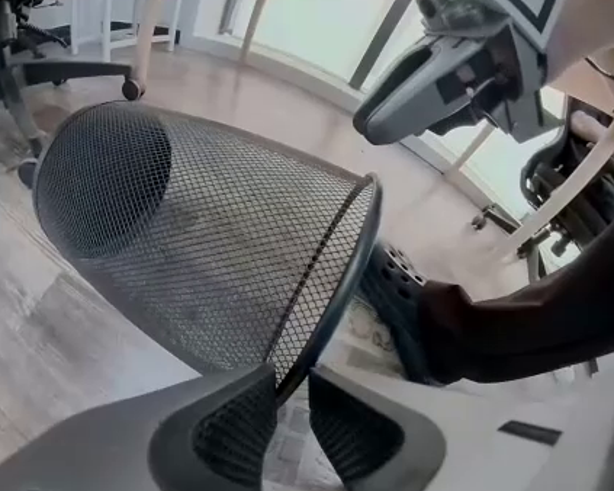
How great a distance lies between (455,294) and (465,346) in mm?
72

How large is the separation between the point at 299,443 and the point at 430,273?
46.9 cm

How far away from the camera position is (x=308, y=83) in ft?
3.27

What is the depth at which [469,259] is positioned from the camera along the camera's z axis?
0.66m

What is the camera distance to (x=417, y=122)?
0.448ft

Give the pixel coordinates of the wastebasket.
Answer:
[198,250]

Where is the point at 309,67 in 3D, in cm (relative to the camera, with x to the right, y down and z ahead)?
(3.0, -105.3, 110.9)

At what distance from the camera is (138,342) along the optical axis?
20.4cm

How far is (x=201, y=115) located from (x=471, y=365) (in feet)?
2.57

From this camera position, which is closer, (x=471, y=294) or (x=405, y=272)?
(x=405, y=272)

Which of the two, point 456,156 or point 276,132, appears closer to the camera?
point 276,132

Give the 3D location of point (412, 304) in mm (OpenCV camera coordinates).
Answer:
(166, 90, 319)

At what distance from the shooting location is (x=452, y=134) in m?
1.23

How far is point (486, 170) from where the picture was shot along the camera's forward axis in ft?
4.17

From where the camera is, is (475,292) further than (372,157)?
No

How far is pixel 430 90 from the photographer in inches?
4.61

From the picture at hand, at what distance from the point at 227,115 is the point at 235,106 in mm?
86

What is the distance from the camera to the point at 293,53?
114.3 centimetres
